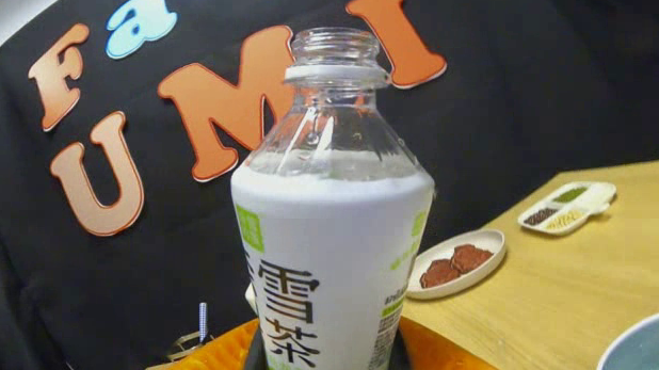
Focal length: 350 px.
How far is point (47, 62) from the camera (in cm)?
78.8
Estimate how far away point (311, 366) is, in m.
0.099
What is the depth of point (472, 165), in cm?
74.2
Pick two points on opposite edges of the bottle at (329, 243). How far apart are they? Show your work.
Actual size: about 5.0 cm
Opposite edges: (246, 257), (424, 228)
Apparent size = sqrt((424 - 246)^2 + (257 - 228)^2) = 180 px
